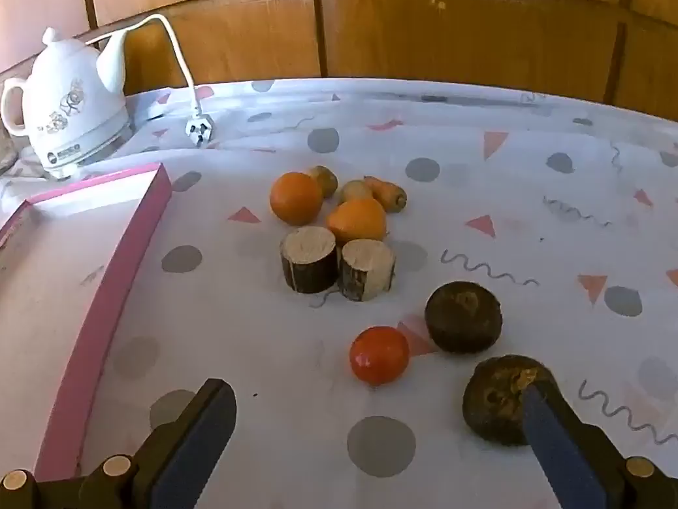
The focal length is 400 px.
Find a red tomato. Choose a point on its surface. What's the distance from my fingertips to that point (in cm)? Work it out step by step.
Where the fingertips would meet: at (380, 378), depth ~ 12.9 cm
Red tomato: at (380, 353), depth ~ 18.7 cm
Forward = object depth - fingertip depth = 18.7 - 12.9 = 5.8 cm
Right of the fingertips ~ 0.1 cm
Down from the fingertips ~ 0.4 cm
Total distance = sqrt(forward**2 + right**2 + down**2) = sqrt(5.8**2 + 0.1**2 + 0.4**2) = 5.8 cm
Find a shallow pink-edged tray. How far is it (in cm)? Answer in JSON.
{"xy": [72, 238], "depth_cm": 28.7}
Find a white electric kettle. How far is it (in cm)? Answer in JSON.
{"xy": [76, 111], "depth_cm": 36.2}
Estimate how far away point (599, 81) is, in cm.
43.5
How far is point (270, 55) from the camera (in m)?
0.471
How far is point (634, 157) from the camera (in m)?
0.342
